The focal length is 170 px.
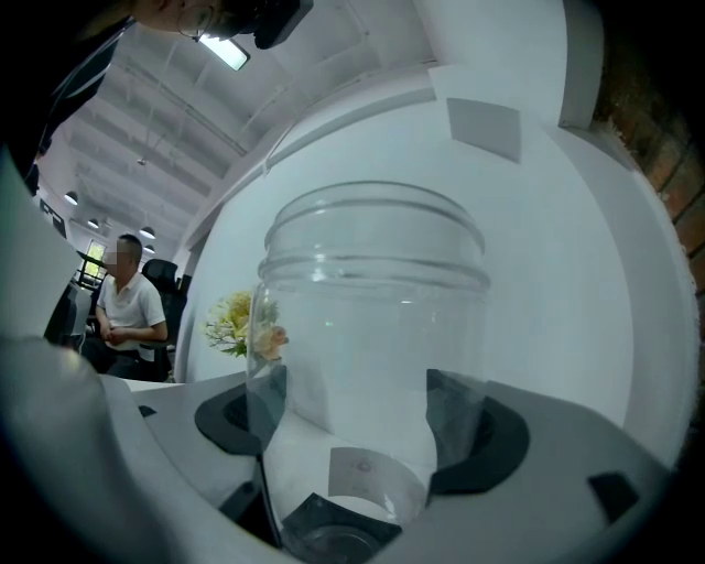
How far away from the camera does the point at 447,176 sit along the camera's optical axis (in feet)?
1.205

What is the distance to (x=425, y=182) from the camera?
39.5cm

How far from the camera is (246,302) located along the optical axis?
30.3 centimetres

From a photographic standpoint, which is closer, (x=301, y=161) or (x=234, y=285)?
(x=234, y=285)

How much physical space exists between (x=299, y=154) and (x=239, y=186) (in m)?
0.942

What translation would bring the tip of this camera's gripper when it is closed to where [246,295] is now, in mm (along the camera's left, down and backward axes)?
(213, -27, -203)

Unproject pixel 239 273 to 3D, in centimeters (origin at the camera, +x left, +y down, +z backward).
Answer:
(55.2, -4.6, -72.2)

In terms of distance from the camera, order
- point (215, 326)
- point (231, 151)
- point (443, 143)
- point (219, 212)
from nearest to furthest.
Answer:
point (215, 326) < point (443, 143) < point (219, 212) < point (231, 151)

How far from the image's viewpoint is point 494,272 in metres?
0.260

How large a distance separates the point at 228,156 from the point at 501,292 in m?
4.365

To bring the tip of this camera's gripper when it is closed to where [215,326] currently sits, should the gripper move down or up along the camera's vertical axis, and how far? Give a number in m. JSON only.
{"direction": "down", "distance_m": 0.035}

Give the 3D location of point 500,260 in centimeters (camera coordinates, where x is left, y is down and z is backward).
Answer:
(-28.8, -4.4, -25.8)

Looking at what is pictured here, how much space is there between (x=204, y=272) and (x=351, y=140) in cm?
146.3

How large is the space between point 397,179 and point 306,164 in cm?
61.5

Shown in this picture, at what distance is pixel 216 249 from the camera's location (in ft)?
3.654

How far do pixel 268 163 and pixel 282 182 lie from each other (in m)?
0.522

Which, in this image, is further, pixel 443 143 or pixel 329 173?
pixel 329 173

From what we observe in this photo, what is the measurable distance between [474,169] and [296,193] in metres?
0.705

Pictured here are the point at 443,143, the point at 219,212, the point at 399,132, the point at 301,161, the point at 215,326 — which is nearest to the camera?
the point at 215,326

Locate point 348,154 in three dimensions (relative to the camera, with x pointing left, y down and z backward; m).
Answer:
(0.017, -0.563, -0.621)

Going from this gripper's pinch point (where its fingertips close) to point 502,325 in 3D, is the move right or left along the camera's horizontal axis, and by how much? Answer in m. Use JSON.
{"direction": "right", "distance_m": 0.270}

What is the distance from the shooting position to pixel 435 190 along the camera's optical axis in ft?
1.219

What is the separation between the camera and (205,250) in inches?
53.87

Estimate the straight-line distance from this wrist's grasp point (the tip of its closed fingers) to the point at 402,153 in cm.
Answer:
64.6

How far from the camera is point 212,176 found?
2690mm

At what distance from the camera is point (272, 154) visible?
3.504 feet

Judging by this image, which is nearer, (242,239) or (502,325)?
(502,325)
